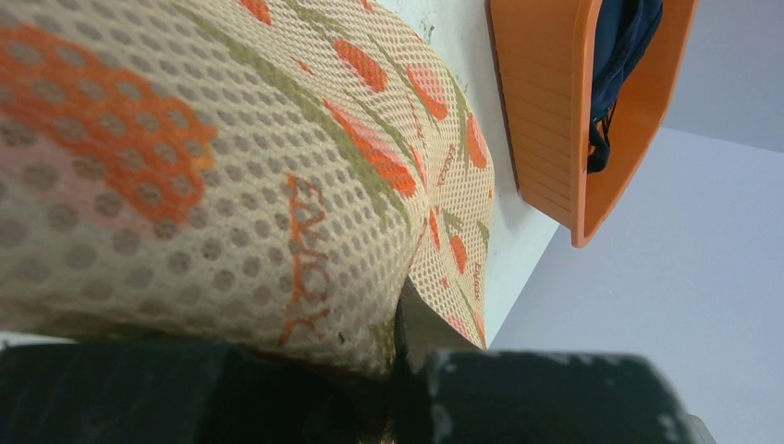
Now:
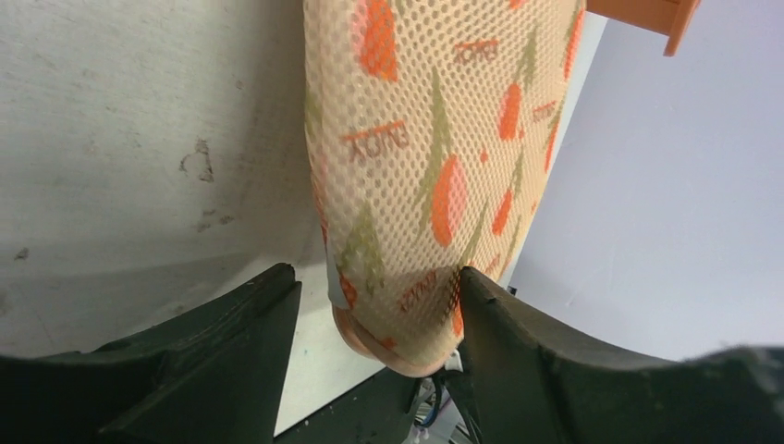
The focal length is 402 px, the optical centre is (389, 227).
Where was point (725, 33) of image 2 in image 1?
[653, 243]
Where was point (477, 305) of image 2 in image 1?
on the gripper
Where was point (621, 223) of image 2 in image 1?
hidden
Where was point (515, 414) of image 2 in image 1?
on the gripper
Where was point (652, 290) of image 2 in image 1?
out of view
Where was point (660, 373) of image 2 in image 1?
on the gripper
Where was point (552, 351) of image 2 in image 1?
on the gripper
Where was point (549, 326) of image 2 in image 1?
on the gripper
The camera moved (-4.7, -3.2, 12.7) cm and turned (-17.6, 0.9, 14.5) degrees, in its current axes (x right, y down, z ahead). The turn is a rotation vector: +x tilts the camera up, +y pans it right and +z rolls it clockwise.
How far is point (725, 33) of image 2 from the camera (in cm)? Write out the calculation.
Same point in image 1: (653, 243)
Lens distortion: small
With the camera's turn undone = (653, 243) rotated by (17.6, -0.9, -14.5) degrees = (639, 48)
Disparity in x = 639 - 725 = -86 px
Pixels from centre = 639 - 389 = 250 px
Depth = (focal length * move right - pixels from centre * move ahead) / disparity = (402 * (-4.7) - 250 * 12.7) / (-86) = (-1889.4 - 3175) / (-86) = -5064.4 / (-86) = 58.9 cm
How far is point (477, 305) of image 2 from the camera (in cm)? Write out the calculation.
Same point in image 1: it moves with the camera, so can't triangulate
Estimated depth: about 11.6 cm
